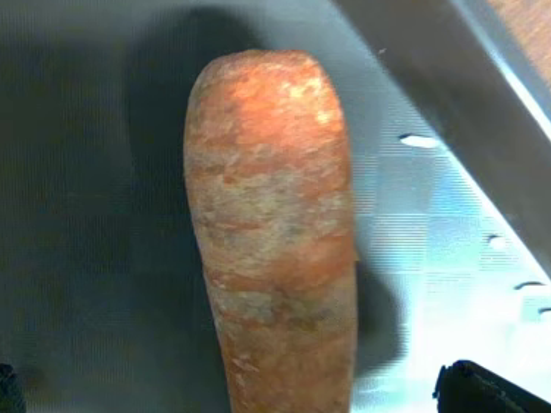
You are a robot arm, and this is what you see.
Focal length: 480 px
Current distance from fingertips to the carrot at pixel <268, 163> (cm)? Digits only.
5.0
